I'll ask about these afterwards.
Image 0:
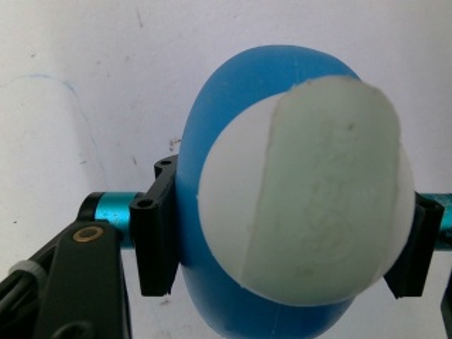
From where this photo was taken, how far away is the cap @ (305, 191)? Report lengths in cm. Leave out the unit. 5.7
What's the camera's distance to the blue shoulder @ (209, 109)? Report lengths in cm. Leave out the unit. 8.3
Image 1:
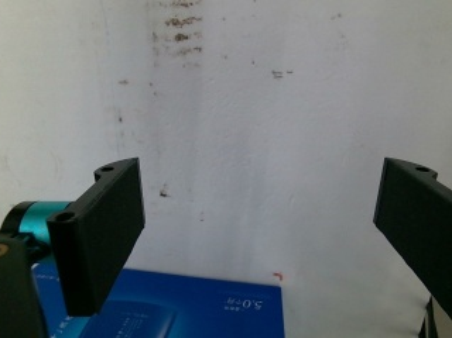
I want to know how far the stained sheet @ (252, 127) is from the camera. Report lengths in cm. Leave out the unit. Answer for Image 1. 25.3
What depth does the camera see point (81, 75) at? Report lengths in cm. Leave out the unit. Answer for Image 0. 22.8
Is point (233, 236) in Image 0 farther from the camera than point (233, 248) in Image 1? nope
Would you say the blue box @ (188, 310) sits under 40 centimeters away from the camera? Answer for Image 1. yep
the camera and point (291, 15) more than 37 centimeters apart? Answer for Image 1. nope
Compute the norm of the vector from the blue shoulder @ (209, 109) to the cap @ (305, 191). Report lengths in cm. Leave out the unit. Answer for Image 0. 3.8
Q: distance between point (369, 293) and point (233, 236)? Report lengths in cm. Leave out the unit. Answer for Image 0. 21.7
